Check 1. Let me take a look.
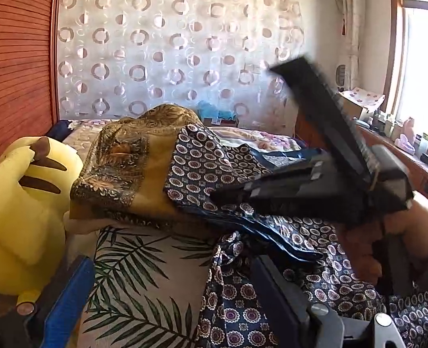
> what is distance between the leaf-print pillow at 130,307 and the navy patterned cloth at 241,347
95 millimetres
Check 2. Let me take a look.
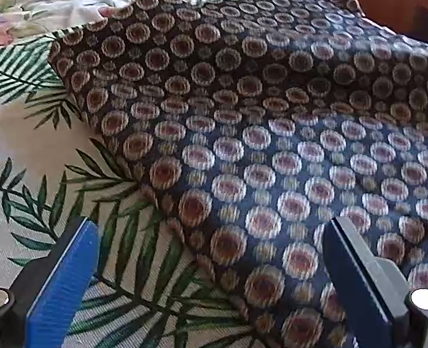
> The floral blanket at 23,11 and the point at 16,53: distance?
799 millimetres
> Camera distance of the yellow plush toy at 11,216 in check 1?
266 millimetres
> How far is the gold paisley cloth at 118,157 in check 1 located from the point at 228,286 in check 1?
217 millimetres
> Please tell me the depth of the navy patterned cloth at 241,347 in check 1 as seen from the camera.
148 millimetres
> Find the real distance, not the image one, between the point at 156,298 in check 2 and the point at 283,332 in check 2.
55 millimetres
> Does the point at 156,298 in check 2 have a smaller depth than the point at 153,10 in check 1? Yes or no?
yes
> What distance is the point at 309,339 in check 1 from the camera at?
60 millimetres
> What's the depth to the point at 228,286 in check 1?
195 millimetres
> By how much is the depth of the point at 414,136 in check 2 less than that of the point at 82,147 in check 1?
651 millimetres
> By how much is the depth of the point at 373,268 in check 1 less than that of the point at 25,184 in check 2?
37 millimetres
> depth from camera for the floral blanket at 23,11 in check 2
896 millimetres
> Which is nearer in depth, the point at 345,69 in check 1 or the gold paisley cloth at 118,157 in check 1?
the gold paisley cloth at 118,157 in check 1
